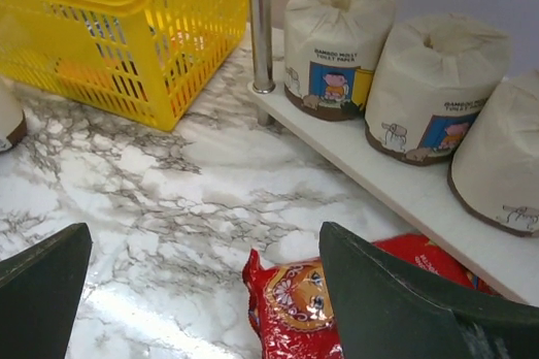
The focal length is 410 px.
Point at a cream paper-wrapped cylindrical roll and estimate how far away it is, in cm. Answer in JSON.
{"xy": [444, 63], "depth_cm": 35.8}
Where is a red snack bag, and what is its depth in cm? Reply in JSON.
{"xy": [291, 312], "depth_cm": 36.3}
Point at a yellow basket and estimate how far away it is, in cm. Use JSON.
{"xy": [119, 22], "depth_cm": 41.4}
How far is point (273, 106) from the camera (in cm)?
51.1
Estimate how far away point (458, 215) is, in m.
0.394
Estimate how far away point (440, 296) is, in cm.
7.9
